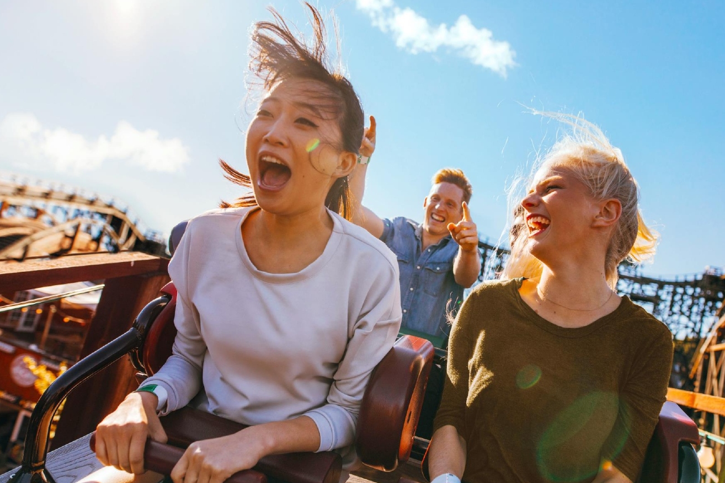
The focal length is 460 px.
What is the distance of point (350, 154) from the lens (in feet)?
4.10

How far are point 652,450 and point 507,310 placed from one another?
0.48 m

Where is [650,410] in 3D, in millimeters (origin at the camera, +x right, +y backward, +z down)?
(699, -1069, 409)

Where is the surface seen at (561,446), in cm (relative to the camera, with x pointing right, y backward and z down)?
(50, -113, 52)

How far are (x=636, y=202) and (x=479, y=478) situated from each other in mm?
945

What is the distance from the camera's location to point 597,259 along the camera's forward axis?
1.30m

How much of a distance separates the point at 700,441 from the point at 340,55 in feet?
4.39

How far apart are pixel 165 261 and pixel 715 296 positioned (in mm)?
22556

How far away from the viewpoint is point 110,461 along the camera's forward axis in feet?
3.03

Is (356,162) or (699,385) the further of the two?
(699,385)

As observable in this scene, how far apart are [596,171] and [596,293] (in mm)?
358

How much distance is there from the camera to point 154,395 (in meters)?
1.06

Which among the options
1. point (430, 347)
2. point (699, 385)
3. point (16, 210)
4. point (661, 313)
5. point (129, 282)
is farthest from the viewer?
point (661, 313)

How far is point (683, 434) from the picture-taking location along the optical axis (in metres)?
1.04

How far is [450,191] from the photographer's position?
3.00m

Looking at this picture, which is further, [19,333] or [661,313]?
[661,313]

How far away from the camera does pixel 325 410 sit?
41.6 inches

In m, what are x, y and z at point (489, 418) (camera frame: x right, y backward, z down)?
(0.34, -1.22, 0.48)

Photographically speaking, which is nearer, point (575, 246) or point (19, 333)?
point (575, 246)

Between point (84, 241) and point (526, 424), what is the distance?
6574 millimetres

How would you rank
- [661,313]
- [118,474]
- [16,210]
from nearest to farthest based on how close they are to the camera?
[118,474], [16,210], [661,313]

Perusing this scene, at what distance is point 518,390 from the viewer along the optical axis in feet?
3.92

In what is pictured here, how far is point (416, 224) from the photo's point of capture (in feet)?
10.2
